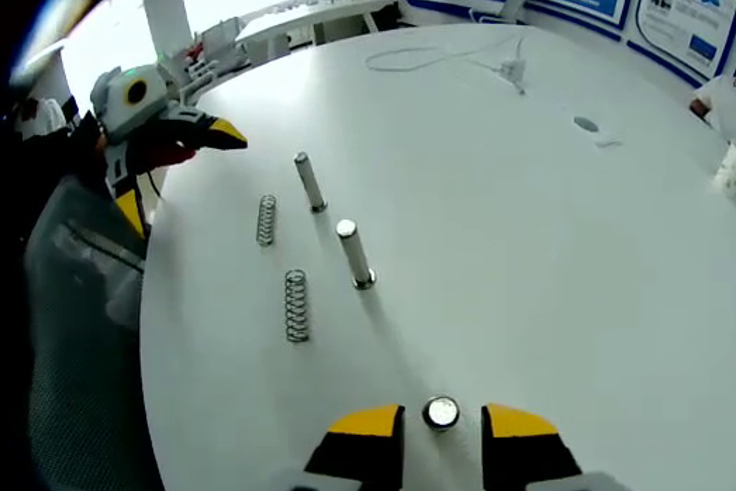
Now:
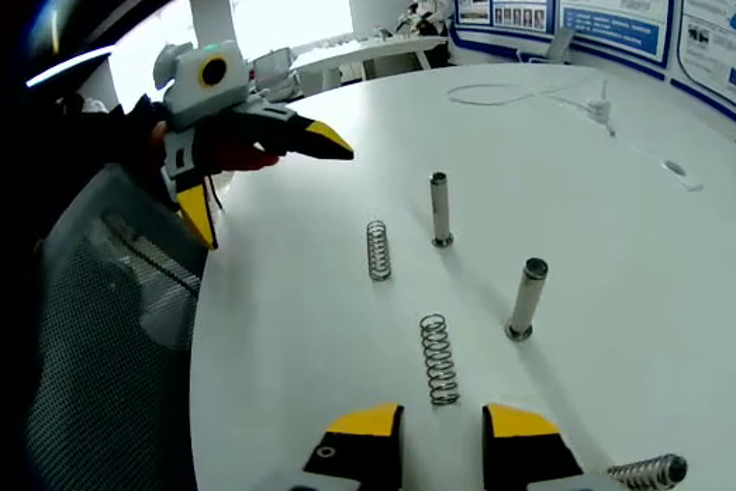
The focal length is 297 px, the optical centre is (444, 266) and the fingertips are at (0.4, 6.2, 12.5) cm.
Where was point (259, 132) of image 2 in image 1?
[179, 132]
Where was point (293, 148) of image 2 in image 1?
[204, 143]
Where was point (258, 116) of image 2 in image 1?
[175, 120]
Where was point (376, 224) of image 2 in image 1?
[268, 198]
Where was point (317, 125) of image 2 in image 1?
[219, 123]
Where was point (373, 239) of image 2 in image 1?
[265, 212]
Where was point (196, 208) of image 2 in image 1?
[130, 209]
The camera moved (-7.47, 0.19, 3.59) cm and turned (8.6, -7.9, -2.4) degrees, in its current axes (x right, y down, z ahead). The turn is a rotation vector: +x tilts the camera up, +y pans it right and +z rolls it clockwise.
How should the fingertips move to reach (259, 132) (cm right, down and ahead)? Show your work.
Same point in image 1: (179, 132)
Lens distortion: too large to triangulate
Depth ≈ 19.7 cm
Right of the camera ≈ -15.7 cm
Down from the camera ≈ -11.4 cm
Offset = (right, down, depth) − fingertips = (-15.7, -11.4, 19.7) − (0.4, 6.2, 12.5) = (-16.1, -17.6, 7.2) cm
Is that point where the fingertips would close? no
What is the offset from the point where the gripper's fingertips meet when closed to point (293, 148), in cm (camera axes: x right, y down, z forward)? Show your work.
Same point in image 1: (204, 143)
Lens distortion: too large to triangulate
Depth ≈ 21.3 cm
Right of the camera ≈ -12.8 cm
Down from the camera ≈ -10.0 cm
Offset = (right, down, depth) − fingertips = (-12.8, -10.0, 21.3) − (0.4, 6.2, 12.5) = (-13.2, -16.2, 8.8) cm
Is that point where the fingertips would close? no
